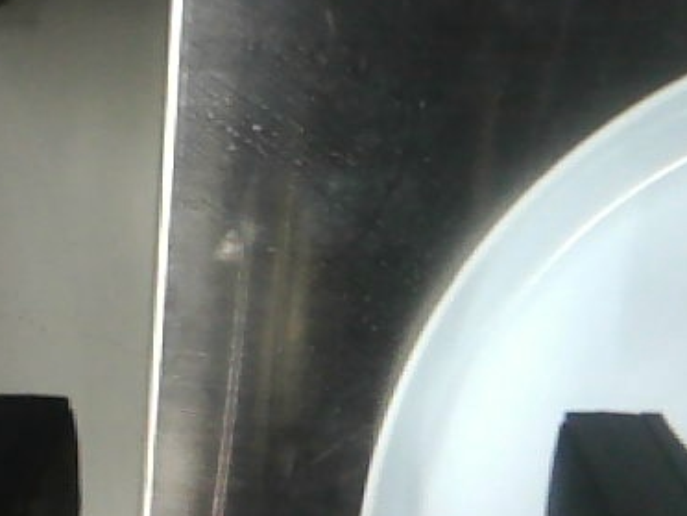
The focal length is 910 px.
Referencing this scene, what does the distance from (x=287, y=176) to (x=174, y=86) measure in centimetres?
2.8

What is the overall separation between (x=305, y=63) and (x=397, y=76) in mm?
17

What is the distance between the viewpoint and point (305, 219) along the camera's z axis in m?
0.172

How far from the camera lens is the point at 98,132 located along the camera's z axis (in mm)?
1011

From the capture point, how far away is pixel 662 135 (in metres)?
0.154

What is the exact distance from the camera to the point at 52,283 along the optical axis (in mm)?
1026

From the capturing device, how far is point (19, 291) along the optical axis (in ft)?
3.389

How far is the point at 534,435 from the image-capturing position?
0.167 m

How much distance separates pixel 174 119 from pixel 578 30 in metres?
0.077

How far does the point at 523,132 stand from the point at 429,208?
0.072 ft

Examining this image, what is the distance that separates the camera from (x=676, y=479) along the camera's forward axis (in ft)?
0.327

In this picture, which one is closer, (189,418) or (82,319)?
(189,418)

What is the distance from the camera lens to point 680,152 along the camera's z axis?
0.159m

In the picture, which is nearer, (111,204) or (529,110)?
(529,110)

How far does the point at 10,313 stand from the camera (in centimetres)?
103.6

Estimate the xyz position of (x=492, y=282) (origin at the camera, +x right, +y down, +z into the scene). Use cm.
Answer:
(2.5, 0.4, 15.6)

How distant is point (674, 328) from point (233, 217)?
8.2 cm

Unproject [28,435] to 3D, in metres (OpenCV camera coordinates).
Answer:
(-0.036, 0.020, 0.102)

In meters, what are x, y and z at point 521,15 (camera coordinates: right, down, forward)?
(0.032, -0.044, 0.170)

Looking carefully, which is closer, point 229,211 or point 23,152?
point 229,211

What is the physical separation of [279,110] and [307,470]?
0.068 m
